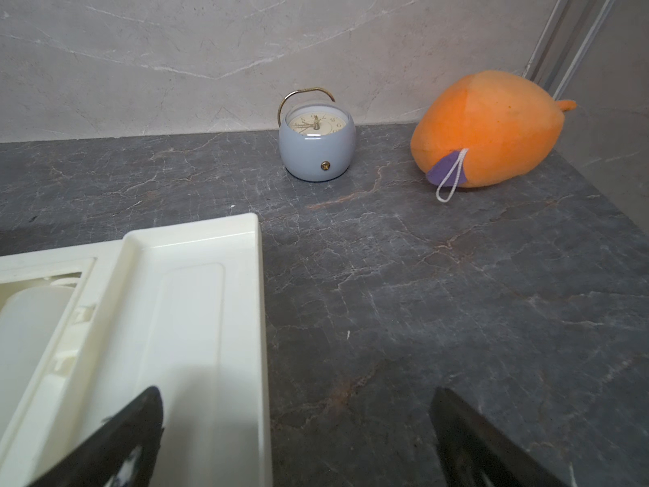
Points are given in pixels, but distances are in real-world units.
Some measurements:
Now find how far the point at 187,330 is from the point at 99,257.
Answer: 2.7 in.
what's the real distance the point at 157,128 to the point at 482,429
Answer: 19.8 in.
Quick check: how far is the point at 509,119 from the point at 270,222?
Answer: 8.5 in.
